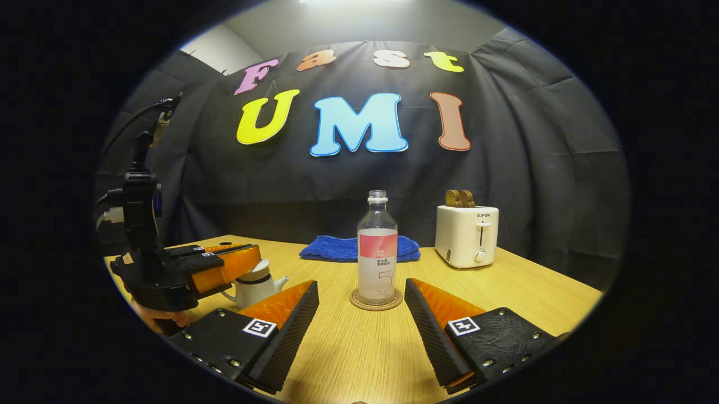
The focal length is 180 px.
(1) Is the white toaster found to the left or right of the white teapot in this wrist-cam image?
Solution: right
(2) Consider the white teapot. Is the round cork coaster located at (375,307) to its right or its left in the image?
Solution: right
(3) To reach the white teapot, which way would the bottle need to slide across the image, right or left?
Solution: left
(4) Which way does the round cork coaster located at (375,307) have to go in the picture to reach the bottle? Up or down?
Solution: up
(5) hey, quick one: if someone slid the white toaster over to the white teapot, would it be getting closer to the camera or farther from it?
Solution: closer
(6) Camera-relative depth: does the white toaster move closer or farther to get to the round cork coaster located at (375,307)?
Solution: closer
